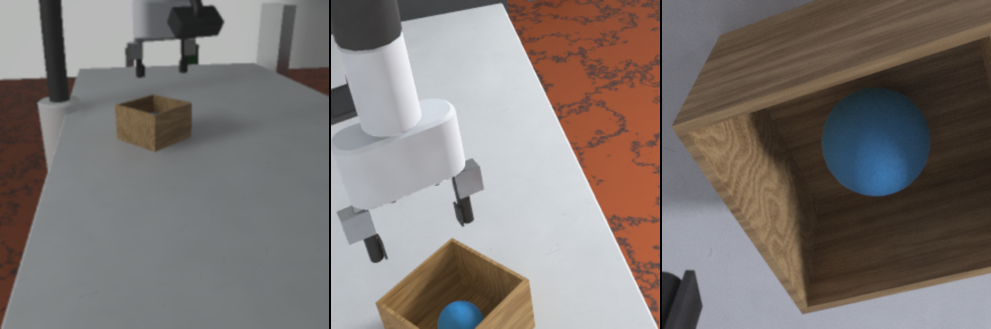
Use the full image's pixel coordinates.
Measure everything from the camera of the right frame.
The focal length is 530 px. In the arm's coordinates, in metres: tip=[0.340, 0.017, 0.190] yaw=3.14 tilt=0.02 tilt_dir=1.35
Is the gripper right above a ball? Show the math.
Ball: at (876, 141)
Spot straight below the gripper: (858, 60)
Gap right in the picture ≈ 0.007 m
Gap up in the picture ≈ -0.012 m
Picture right, in the arm's axes = (cos(yaw), sin(yaw)) = (cos(3.14), sin(3.14)) = (-1.000, 0.002)
Picture up, in the arm's axes = (-sin(yaw), cos(yaw)) = (-0.002, -1.000)
Move = gap right · picture right + gap up · picture up = 0.007 · (-1.000, 0.002) + (-0.012) · (-0.002, -1.000) = (-0.007, 0.012) m
New position = tip + move = (0.340, 0.017) + (-0.007, 0.012) = (0.333, 0.029) m
Length of the move = √((-0.007)² + 0.012²) = 0.014 m
Lined up (within 0.02 m)? 0.014 < 0.02, so yes
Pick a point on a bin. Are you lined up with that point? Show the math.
Bin: at (794, 179)
Spot straight below the gripper: (858, 60)
Gap right in the picture ≈ -0.025 m
Gap up in the picture ≈ -0.051 m
Picture right, in the arm's axes = (cos(yaw), sin(yaw)) = (cos(3.14), sin(3.14)) = (-1.000, 0.002)
Picture up, in the arm's axes = (-sin(yaw), cos(yaw)) = (-0.002, -1.000)
Move = gap right · picture right + gap up · picture up = -0.025 · (-1.000, 0.002) + (-0.051) · (-0.002, -1.000) = (0.025, 0.051) m
New position = tip + move = (0.340, 0.017) + (0.025, 0.051) = (0.365, 0.068) m
Length of the move = √(0.025² + 0.051²) = 0.057 m
Lined up (within 0.02 m)? 0.057 ≥ 0.02, so no
